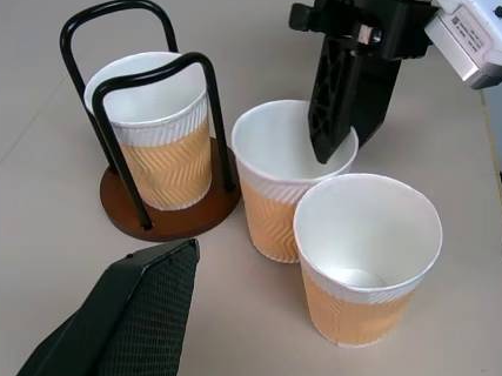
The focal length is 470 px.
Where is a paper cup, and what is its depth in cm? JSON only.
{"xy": [368, 234], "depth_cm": 26.6}
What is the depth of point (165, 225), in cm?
31.3
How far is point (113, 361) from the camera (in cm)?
6.4
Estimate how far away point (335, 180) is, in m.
0.235
